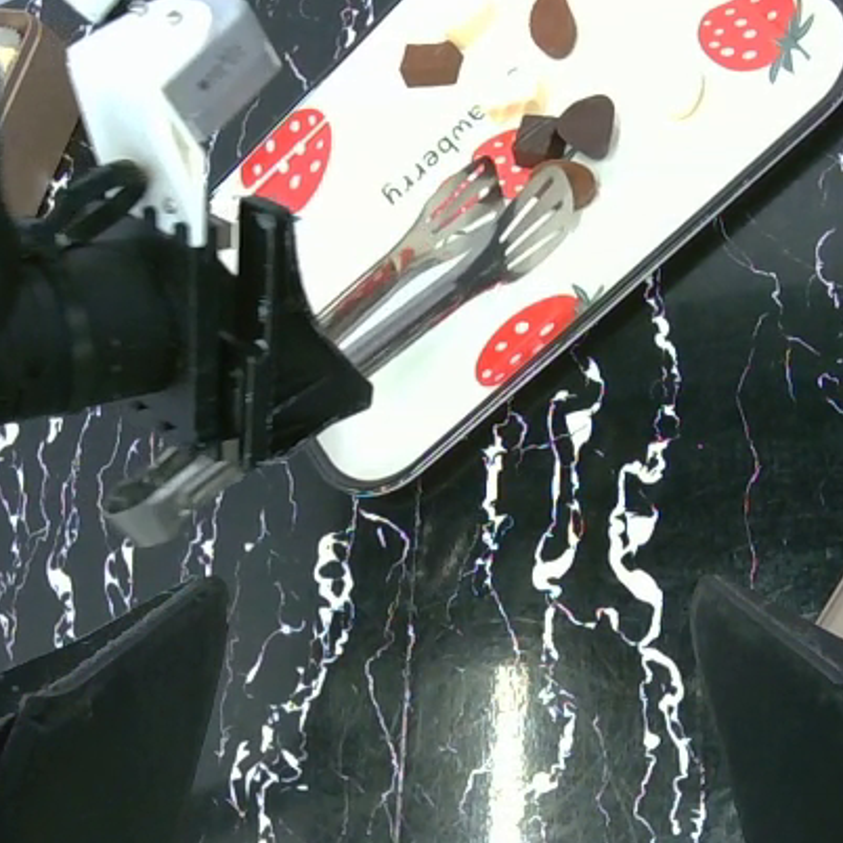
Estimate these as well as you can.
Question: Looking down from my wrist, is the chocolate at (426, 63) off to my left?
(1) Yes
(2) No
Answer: (1)

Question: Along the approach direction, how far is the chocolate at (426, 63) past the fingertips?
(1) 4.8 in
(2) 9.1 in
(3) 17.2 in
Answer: (3)

